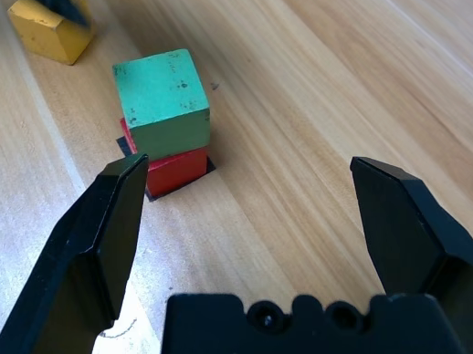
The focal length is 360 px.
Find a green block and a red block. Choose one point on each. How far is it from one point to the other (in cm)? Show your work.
Green block: at (164, 102), depth ≈ 18.1 cm
Red block: at (171, 172), depth ≈ 22.3 cm
Offset across the image ≈ 3.8 cm
Depth offset = 22.3 − 18.1 = 4.2 cm
Straight-line distance = √(offset across the image² + depth offset²) = √(3.8² + 4.2²) = 5.7 cm
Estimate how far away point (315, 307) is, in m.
0.06
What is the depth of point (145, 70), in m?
0.19
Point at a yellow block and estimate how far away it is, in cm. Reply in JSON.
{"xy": [47, 34], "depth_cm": 26.2}
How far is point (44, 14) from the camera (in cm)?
25.8
